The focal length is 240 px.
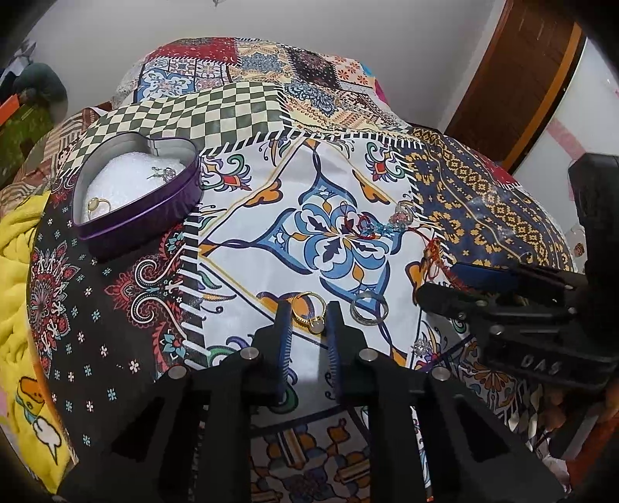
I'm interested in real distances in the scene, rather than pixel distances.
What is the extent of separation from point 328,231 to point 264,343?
0.096m

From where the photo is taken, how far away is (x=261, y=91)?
211mm

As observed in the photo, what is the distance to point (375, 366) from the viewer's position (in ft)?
0.230

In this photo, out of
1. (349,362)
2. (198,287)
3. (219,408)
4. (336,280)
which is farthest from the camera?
(336,280)

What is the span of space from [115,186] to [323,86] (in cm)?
58.1

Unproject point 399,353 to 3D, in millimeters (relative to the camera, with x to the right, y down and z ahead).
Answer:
(50, 58, 119)

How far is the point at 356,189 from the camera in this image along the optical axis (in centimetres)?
19.0

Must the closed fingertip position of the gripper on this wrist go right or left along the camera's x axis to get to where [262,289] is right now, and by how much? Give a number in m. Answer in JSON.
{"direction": "left", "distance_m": 0.026}

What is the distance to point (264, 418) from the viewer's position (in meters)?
0.082

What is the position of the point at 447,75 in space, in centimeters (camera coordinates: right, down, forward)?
(115.0, -146.6, 134.7)

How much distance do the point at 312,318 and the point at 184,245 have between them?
86 mm

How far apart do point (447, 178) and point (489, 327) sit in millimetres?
219

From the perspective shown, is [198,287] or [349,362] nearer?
[349,362]

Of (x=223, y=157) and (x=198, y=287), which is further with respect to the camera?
(x=223, y=157)

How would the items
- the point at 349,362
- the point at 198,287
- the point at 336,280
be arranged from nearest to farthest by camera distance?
the point at 349,362
the point at 198,287
the point at 336,280

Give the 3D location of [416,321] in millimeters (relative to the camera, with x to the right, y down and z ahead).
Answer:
(66, 45, 133)

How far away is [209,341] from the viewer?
3.88 inches

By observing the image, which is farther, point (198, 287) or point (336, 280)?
point (336, 280)

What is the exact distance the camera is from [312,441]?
7.9 cm

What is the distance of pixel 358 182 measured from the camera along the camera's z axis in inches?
7.59

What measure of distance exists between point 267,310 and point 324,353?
0.121 feet

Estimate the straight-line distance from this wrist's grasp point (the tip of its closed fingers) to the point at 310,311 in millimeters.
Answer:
5

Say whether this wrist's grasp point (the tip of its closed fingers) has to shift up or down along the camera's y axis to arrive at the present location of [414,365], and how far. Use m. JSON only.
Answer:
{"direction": "down", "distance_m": 0.031}

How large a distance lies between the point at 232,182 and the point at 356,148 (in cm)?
11.3

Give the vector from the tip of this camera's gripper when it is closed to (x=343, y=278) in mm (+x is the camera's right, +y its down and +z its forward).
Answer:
(20, -17, 12)

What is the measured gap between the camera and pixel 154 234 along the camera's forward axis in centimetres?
12.6

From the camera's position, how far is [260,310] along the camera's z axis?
0.388 ft
